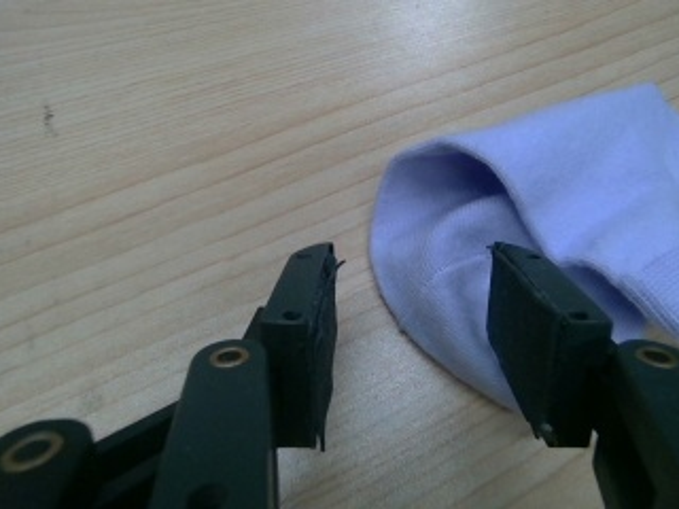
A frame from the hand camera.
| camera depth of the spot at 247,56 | 16.7 cm |
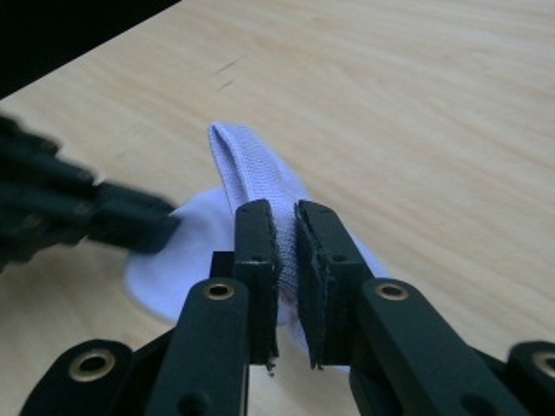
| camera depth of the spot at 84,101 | 29.5 cm |
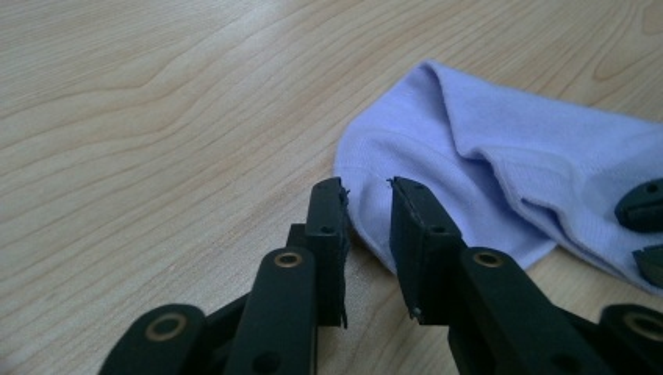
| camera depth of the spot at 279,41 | 15.1 cm |
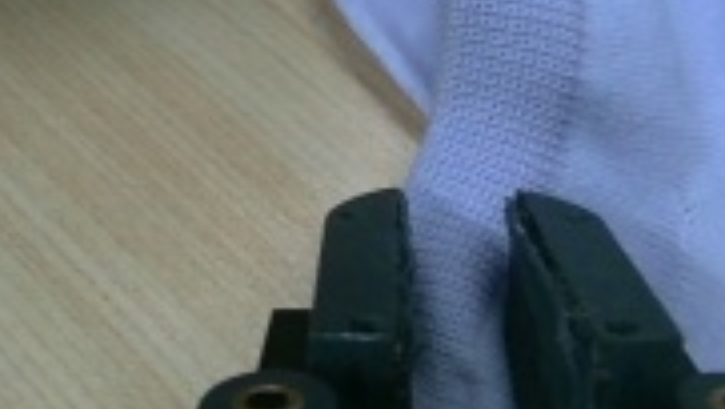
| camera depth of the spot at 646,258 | 9.5 cm |
